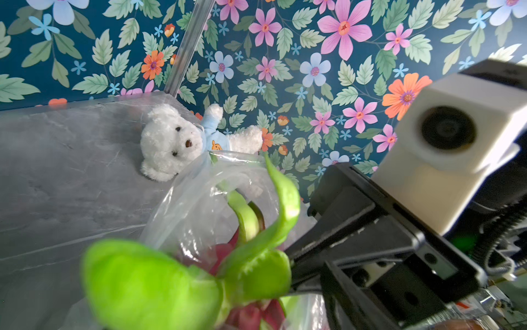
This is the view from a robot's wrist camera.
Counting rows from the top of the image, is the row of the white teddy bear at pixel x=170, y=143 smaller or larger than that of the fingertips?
smaller

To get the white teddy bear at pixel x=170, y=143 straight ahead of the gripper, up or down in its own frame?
down

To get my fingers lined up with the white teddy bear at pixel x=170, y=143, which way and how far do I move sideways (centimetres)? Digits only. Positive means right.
-16.3

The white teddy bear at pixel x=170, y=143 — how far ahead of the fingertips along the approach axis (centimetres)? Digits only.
27.6

